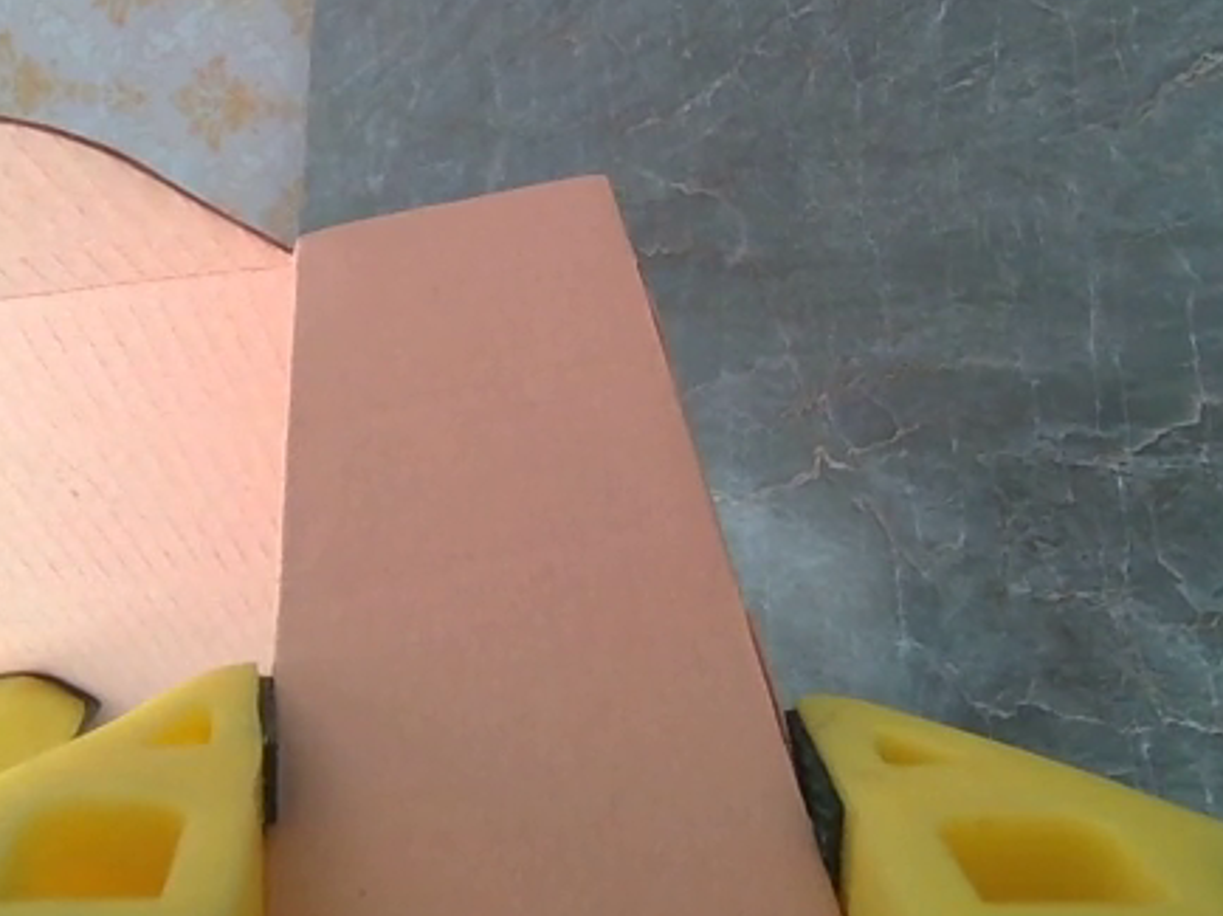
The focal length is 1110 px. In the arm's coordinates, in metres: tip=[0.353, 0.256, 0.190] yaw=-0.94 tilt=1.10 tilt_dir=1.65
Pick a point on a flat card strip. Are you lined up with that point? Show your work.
Flat card strip: pixel (474, 596)
Where the gripper would land if it went straight down: (573, 743)
Offset right in the image: about -0.003 m
Offset up in the image: about 0.013 m
Image right, in the arm's axes = (cos(yaw), sin(yaw)) = (cos(-0.94), sin(-0.94)) = (0.590, -0.808)
Image up, in the arm's axes = (-sin(yaw), cos(yaw)) = (0.808, 0.590)
Move = offset right * image right + offset up * image up = -0.003 * (0.590, -0.808) + 0.013 * (0.808, 0.590) = (0.009, 0.010) m
New position = tip + move = (0.353, 0.256) + (0.009, 0.010) = (0.362, 0.266) m
Length of the move = sqrt(0.009^2 + 0.010^2) = 0.013 m
Lined up (within 0.02 m)? 0.013 < 0.02, so yes
